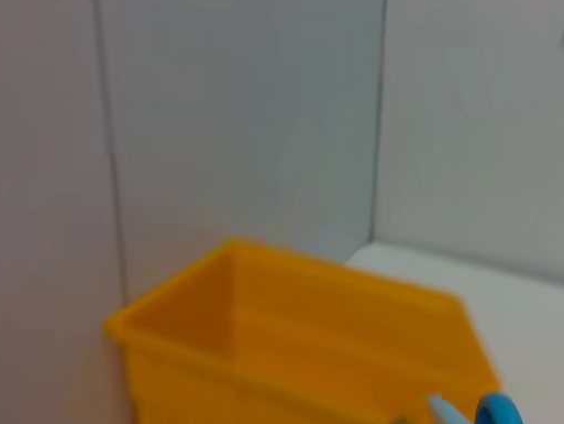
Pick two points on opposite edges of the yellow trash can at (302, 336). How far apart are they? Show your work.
True size ≈ 23.6 cm
Opposite edges: (109, 336), (476, 336)
Apparent size = 476 − 109 = 367 px
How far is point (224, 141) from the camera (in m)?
0.49
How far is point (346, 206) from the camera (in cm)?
72.3
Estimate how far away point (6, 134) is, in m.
0.32
